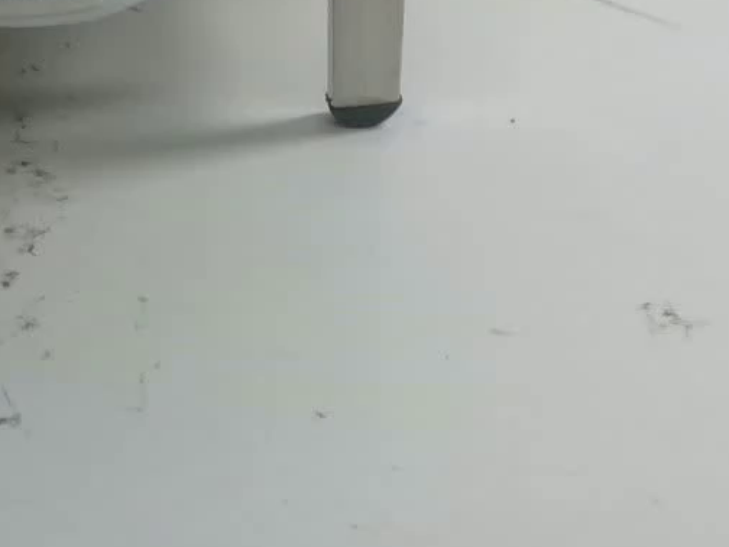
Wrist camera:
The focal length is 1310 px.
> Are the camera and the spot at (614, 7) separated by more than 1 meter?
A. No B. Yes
A
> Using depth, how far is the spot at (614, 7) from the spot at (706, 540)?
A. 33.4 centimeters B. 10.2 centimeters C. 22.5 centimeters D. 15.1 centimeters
C
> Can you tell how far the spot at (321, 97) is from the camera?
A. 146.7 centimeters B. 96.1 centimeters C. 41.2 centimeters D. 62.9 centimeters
C
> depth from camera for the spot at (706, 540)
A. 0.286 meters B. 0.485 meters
A
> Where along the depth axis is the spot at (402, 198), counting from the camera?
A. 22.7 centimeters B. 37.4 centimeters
B
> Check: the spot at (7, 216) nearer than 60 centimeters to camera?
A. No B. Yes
B
